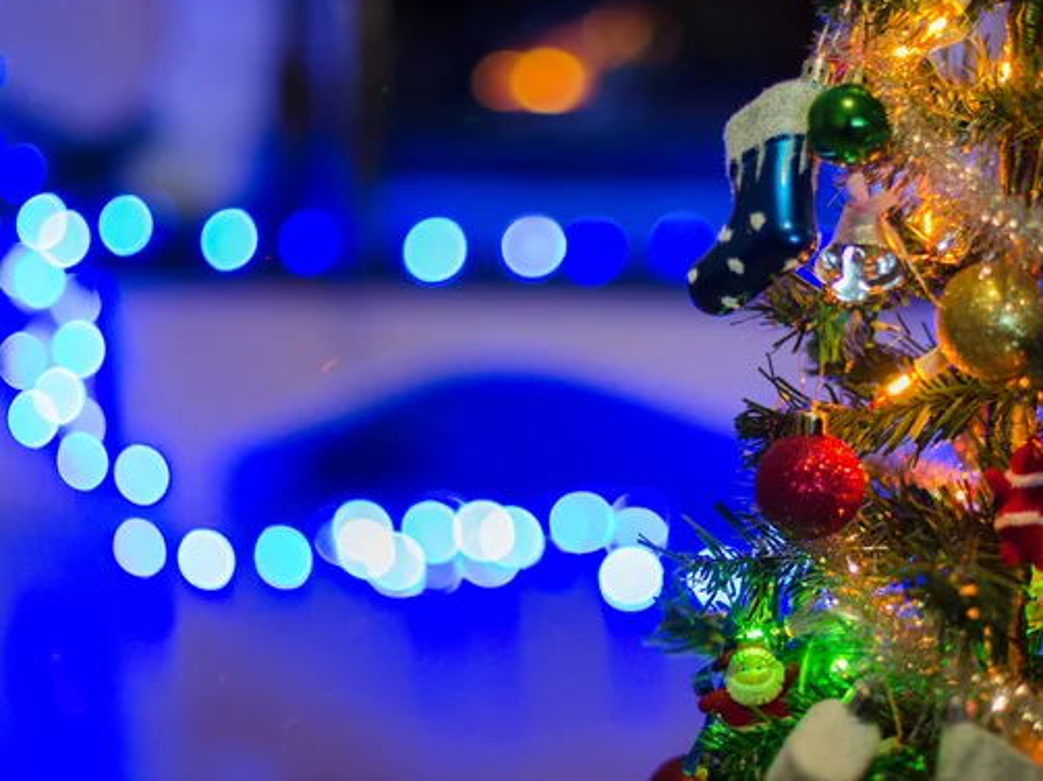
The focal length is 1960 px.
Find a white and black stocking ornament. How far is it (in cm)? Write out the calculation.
Pixel: (762, 201)
Edges: (733, 311), (797, 79)
Span in pixels = √((797 − 733)² + (311 − 79)²) = 241 px
True span ≈ 8.8 cm
Distance from the camera = focal length × true span / span in pixels = 1960 × 8.8 / 241 = 71.6 cm
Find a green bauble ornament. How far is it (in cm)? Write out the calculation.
Pixel: (849, 125)
Edges: (818, 98), (880, 152)
Span in pixels = √((880 − 818)² + (152 − 98)²) = 82 px
True span ≈ 3.0 cm
Distance from the camera = focal length × true span / span in pixels = 1960 × 3.0 / 82 = 71.7 cm
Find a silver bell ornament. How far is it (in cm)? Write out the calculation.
Pixel: (861, 247)
Edges: (853, 303), (863, 177)
Span in pixels = √((863 − 853)² + (303 − 177)²) = 126 px
True span ≈ 4.8 cm
Distance from the camera = focal length × true span / span in pixels = 1960 × 4.8 / 126 = 74.7 cm
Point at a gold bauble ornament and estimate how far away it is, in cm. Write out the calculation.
Pixel: (992, 320)
Edges: (971, 373), (1012, 268)
Span in pixels = √((1012 − 971)² + (373 − 268)²) = 113 px
True span ≈ 4.1 cm
Distance from the camera = focal length × true span / span in pixels = 1960 × 4.1 / 113 = 71.1 cm
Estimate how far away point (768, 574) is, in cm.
79.4
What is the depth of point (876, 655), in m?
0.718
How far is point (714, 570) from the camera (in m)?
0.791
